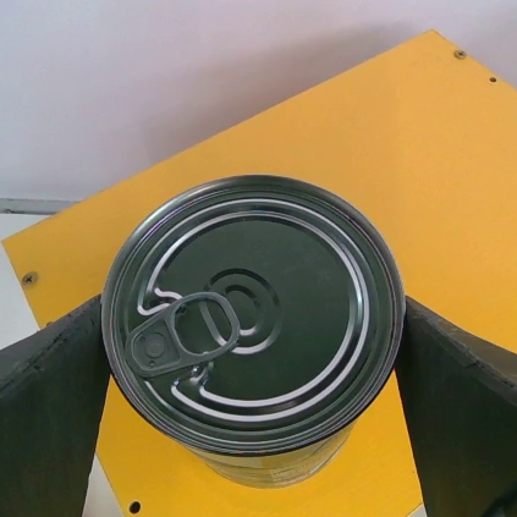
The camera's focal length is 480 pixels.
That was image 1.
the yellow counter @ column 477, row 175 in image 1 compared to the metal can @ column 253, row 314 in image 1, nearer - The metal can
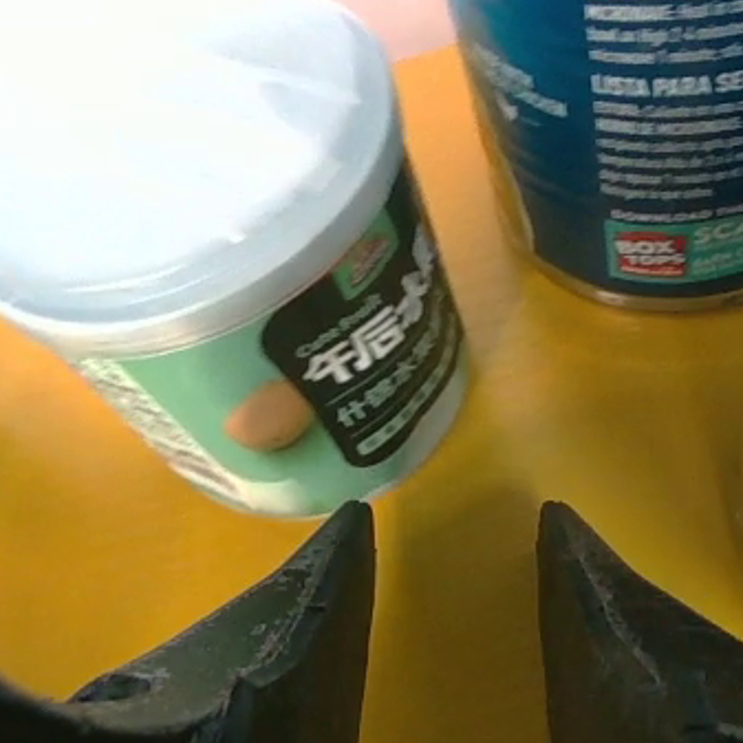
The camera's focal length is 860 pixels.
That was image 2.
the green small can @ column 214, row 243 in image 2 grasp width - 59 millimetres
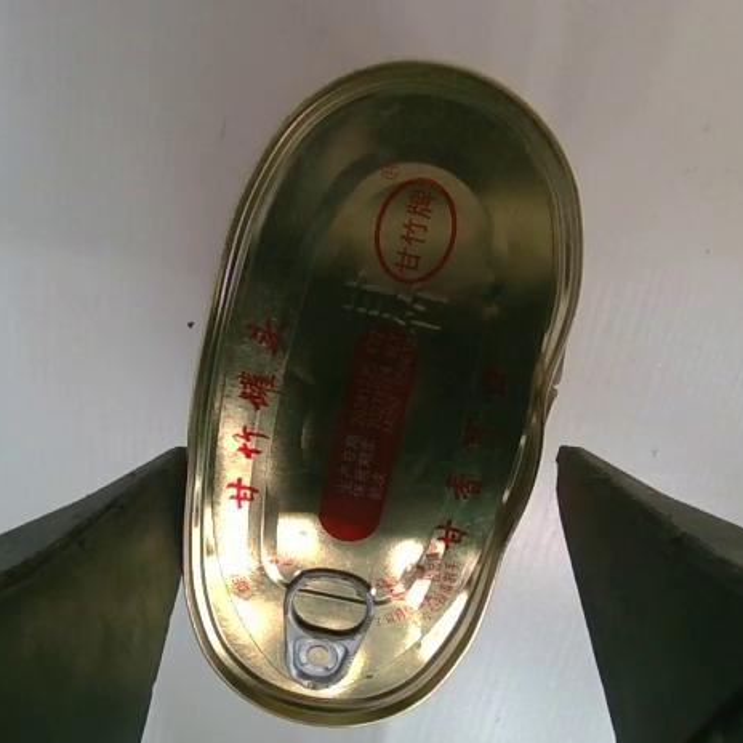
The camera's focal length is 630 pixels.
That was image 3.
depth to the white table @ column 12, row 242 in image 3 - 199 millimetres
